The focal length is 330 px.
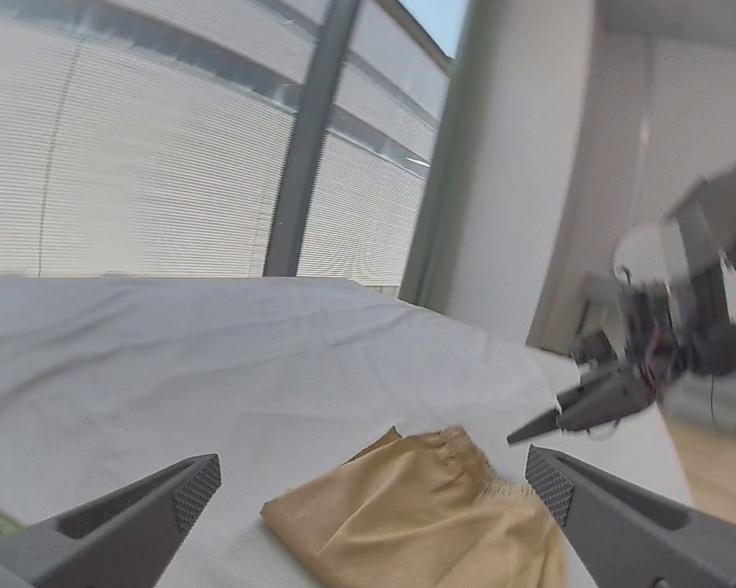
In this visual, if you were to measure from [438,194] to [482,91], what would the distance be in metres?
0.81

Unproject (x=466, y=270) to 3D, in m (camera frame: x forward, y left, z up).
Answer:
(2.113, -0.647, 0.155)

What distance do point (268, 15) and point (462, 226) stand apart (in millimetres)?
1630

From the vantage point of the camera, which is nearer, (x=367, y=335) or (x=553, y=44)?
(x=367, y=335)

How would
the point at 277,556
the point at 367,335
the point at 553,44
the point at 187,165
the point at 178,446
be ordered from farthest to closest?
the point at 553,44 → the point at 187,165 → the point at 367,335 → the point at 178,446 → the point at 277,556

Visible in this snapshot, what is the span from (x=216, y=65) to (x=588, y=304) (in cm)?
268.7

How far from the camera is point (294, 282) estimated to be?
1.37 meters

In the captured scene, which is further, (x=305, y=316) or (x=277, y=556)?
(x=305, y=316)

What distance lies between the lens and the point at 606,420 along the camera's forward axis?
0.22 metres

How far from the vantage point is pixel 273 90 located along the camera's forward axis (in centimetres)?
128.3

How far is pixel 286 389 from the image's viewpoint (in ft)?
1.68

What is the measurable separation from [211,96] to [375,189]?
102.7 centimetres

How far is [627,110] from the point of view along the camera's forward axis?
1.97 meters

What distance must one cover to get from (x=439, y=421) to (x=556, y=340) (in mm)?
2337

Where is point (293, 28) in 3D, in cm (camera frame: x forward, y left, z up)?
(123.4, 33.9, 121.6)

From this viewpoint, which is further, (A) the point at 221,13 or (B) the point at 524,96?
(B) the point at 524,96

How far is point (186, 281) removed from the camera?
987mm

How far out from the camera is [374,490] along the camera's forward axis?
11.66 inches

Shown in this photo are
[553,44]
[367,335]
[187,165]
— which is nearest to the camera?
[367,335]

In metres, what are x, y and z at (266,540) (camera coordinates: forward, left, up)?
(0.240, 0.089, -0.217)

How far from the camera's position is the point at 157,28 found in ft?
2.70

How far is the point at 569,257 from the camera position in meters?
2.32

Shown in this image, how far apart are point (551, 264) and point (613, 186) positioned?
1016 mm
